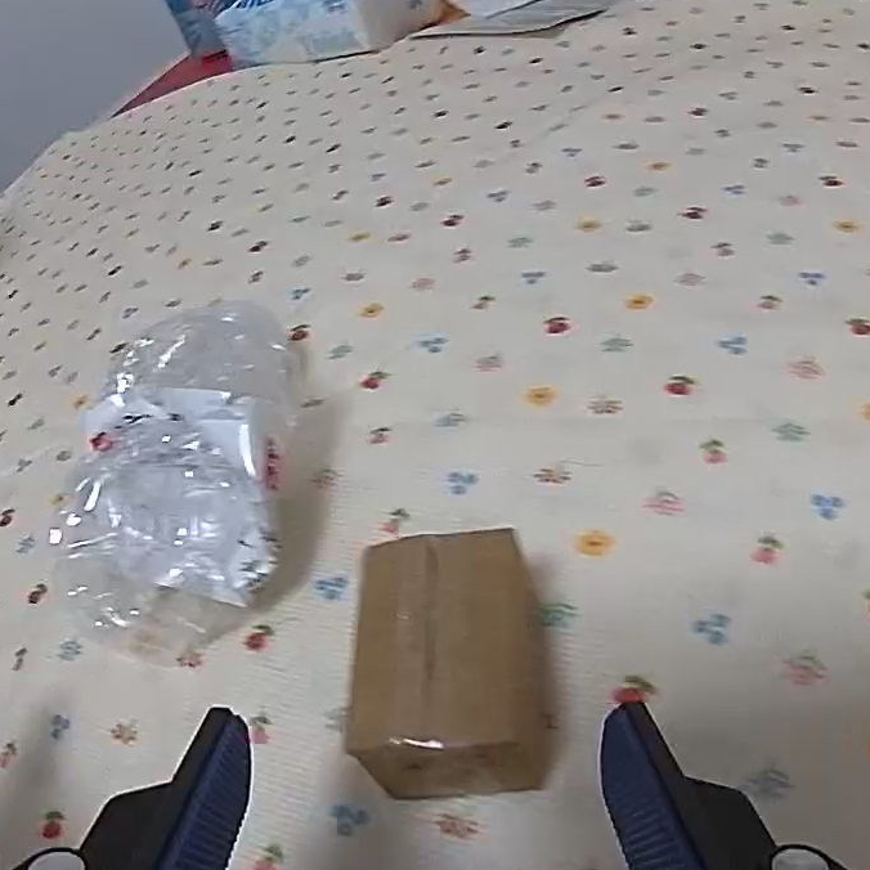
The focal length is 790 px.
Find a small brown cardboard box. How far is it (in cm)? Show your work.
Position in the image: (449, 663)
Edge pixels: (440, 533), (452, 798)
Size in pixels = √((452 - 440)² + (798 - 533)²) = 265 px
Physical size ≈ 5.0 cm
Distance from the camera = focal length · physical size / size in pixels = 790 · 5.0 / 265 = 14.9 cm
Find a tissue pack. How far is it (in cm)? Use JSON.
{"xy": [331, 0], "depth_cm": 42.9}
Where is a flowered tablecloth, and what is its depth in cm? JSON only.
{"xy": [743, 277], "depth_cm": 21.8}
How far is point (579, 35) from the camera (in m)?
0.376
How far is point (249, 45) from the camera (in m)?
0.486
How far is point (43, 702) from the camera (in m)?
0.196
